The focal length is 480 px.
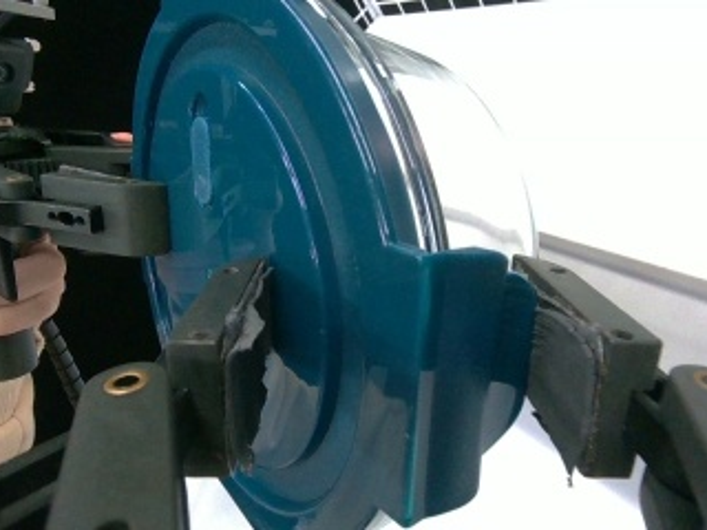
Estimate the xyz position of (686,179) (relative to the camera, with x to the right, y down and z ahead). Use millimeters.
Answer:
(259, -66, 375)

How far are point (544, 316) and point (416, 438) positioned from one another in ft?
0.096

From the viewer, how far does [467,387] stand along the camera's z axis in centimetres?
7.1

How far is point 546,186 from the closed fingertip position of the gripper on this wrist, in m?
0.383

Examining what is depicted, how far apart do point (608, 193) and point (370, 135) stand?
15.70 inches

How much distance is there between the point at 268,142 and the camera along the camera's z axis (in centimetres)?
9.1

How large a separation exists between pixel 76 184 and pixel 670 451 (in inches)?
6.42

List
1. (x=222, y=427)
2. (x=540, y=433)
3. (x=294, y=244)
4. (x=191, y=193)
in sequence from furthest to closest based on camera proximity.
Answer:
(x=540, y=433)
(x=191, y=193)
(x=294, y=244)
(x=222, y=427)

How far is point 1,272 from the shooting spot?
17.2 cm

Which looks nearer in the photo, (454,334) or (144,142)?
(454,334)

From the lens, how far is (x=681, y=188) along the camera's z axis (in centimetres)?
37.5

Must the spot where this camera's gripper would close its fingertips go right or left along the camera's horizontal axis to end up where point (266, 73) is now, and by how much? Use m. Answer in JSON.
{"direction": "left", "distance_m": 0.024}

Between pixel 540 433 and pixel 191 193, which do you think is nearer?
pixel 191 193

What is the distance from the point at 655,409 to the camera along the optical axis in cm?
6.4

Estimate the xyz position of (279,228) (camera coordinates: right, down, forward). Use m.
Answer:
(-0.014, -0.007, 0.093)

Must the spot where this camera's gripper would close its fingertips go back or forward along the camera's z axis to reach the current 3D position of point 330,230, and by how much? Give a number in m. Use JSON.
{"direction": "back", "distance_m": 0.030}

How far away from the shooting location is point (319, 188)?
0.083 metres

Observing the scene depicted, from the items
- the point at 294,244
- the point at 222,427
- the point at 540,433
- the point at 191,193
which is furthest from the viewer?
the point at 540,433

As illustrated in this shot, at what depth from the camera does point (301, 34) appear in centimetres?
8.1

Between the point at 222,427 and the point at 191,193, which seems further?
the point at 191,193

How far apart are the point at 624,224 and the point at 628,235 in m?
0.012

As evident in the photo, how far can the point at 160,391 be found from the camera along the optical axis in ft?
0.198

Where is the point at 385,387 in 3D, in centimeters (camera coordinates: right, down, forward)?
(0.5, 1.9, 7.5)

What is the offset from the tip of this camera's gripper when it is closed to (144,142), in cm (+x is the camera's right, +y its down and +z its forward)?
(-8.1, -5.0, 5.5)

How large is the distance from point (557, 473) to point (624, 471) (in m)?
0.288

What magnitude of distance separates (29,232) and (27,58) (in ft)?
0.317

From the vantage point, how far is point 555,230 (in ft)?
1.356
